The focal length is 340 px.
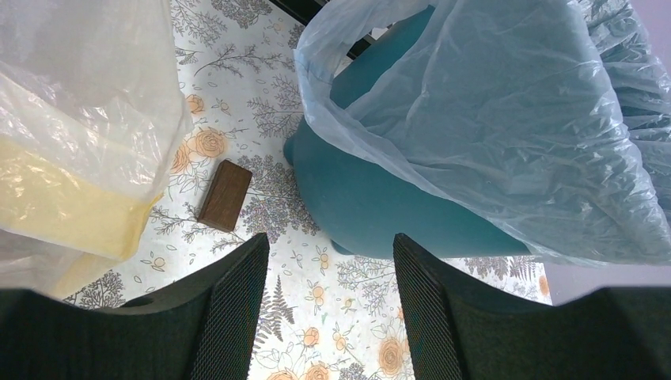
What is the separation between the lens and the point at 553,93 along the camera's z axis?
14.3cm

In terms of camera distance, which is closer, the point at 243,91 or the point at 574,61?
the point at 574,61

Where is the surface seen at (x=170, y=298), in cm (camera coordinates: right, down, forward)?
(-3.9, 2.4, 7.8)

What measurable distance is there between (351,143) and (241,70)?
0.201m

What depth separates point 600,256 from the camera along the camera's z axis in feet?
0.582

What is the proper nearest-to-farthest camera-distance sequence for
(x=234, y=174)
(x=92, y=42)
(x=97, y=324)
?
(x=97, y=324) < (x=92, y=42) < (x=234, y=174)

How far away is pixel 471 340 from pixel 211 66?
0.346 m

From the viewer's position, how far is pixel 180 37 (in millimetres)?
322

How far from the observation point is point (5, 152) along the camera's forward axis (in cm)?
10.7

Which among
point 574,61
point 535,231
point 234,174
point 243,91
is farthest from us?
point 243,91

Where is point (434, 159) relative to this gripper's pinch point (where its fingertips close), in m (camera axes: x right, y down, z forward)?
(0.058, -0.039, 0.048)

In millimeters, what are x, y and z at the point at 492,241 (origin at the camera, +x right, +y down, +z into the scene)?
(100, 30, 217)

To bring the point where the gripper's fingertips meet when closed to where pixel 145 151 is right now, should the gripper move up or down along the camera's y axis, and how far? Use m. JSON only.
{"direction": "up", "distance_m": 0.035}

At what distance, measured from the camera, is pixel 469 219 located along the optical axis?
8.48 inches

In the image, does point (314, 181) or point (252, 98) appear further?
point (252, 98)

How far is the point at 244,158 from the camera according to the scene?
0.336m

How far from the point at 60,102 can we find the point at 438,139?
17.1cm

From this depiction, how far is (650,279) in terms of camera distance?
25.47 inches

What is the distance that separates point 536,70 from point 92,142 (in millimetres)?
180

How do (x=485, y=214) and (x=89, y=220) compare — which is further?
(x=485, y=214)

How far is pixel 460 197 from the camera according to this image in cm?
19.3

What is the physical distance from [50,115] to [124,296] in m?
0.181

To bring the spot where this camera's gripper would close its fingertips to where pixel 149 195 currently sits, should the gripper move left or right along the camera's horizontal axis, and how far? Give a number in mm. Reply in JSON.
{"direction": "left", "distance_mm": 73}

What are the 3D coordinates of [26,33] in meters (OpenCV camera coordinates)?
(-0.095, -0.049, 0.103)

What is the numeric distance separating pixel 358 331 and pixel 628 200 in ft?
0.961

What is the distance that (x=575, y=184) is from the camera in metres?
0.153

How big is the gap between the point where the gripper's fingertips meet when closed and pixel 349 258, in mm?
248
